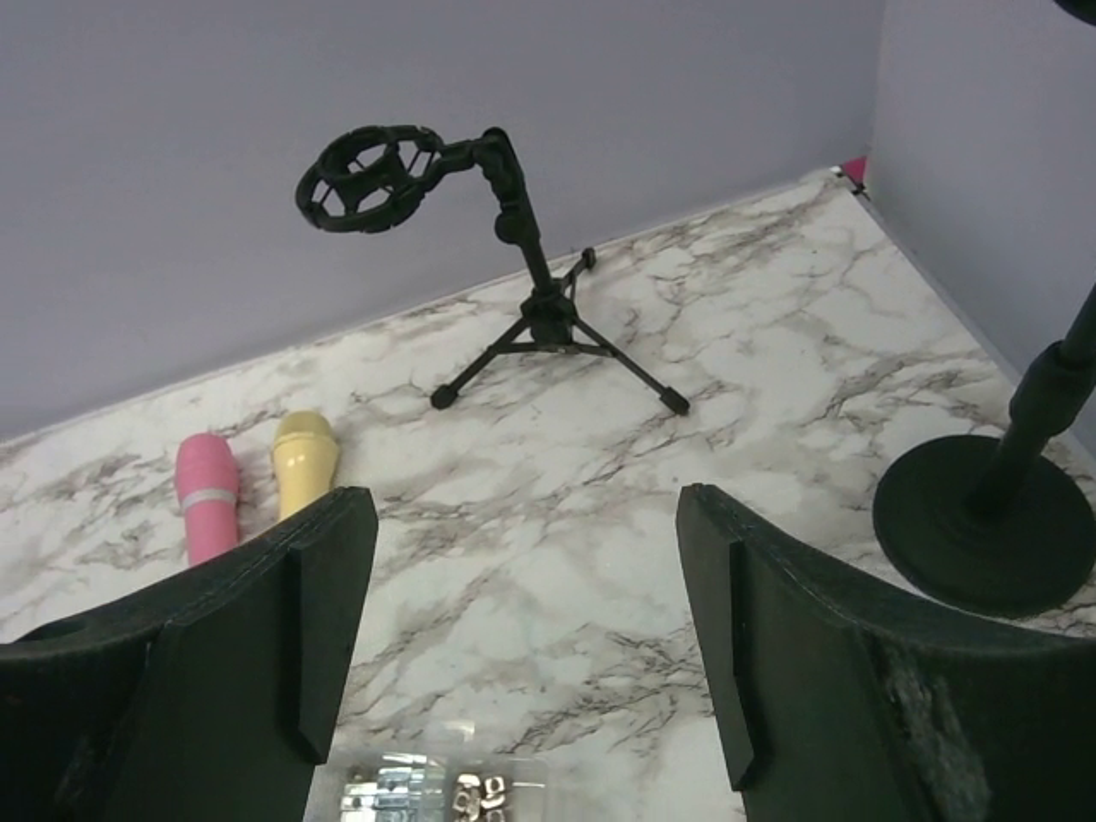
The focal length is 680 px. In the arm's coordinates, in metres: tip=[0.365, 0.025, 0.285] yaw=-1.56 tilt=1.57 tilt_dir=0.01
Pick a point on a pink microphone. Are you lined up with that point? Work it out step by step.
Pink microphone: at (208, 494)
Where the gripper would land if lowered vertically: (673, 771)
Gap right in the image ≈ -0.316 m
Gap up in the image ≈ 0.196 m
Image right, in the arm's axes = (cos(yaw), sin(yaw)) = (cos(-1.56), sin(-1.56)) = (0.011, -1.000)
Image up, in the arm's axes = (-sin(yaw), cos(yaw)) = (1.000, 0.011)
Move = gap right × image right + gap up × image up = -0.316 × (0.011, -1.000) + 0.196 × (1.000, 0.011) = (0.193, 0.318) m
Target = tip + move = (0.365, 0.025) + (0.193, 0.318) = (0.558, 0.343) m
Length of the move = √(0.193² + 0.318²) = 0.372 m
Lined up (within 0.02 m)? 0.372 ≥ 0.02, so no
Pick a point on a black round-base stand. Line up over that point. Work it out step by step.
Black round-base stand: at (982, 524)
Where the gripper would land if lowered vertically: (673, 771)
Gap right in the image ≈ 0.187 m
Gap up in the image ≈ 0.107 m
Image right, in the arm's axes = (cos(yaw), sin(yaw)) = (cos(-1.56), sin(-1.56)) = (0.011, -1.000)
Image up, in the arm's axes = (-sin(yaw), cos(yaw)) = (1.000, 0.011)
Move = gap right × image right + gap up × image up = 0.187 × (0.011, -1.000) + 0.107 × (1.000, 0.011) = (0.109, -0.186) m
Target = tip + move = (0.365, 0.025) + (0.109, -0.186) = (0.474, -0.161) m
Length of the move = √(0.109² + (-0.186)²) = 0.216 m
Lined up already (within 0.02 m)? 0.216 ≥ 0.02, so no
